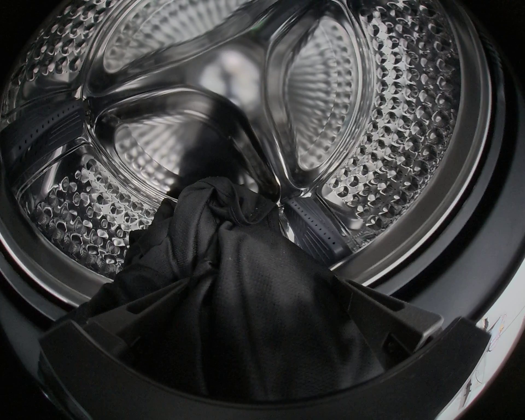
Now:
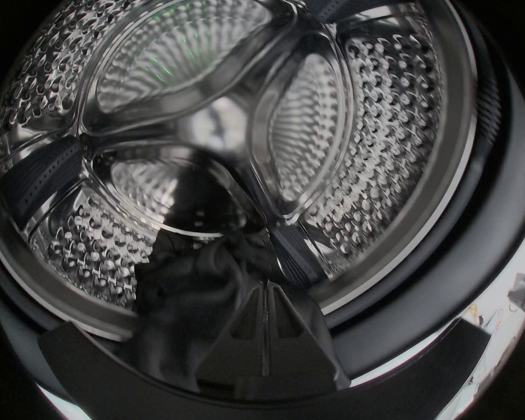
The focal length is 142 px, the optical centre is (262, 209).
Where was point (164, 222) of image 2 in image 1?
[168, 193]
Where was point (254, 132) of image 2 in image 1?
[269, 82]
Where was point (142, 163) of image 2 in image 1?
[148, 125]
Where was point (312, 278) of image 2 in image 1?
[337, 253]
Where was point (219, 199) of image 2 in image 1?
[230, 165]
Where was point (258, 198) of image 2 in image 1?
[273, 164]
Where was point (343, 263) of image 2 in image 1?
[370, 235]
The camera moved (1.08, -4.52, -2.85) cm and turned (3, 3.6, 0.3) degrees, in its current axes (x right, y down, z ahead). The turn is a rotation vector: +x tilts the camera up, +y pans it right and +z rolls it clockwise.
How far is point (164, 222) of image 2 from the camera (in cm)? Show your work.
In image 1: (168, 193)
Lens distortion: too large to triangulate
Estimated depth ≈ 27.6 cm
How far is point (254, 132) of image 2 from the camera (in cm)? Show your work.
In image 1: (269, 82)
Lens distortion: too large to triangulate
Estimated depth ≈ 18.6 cm
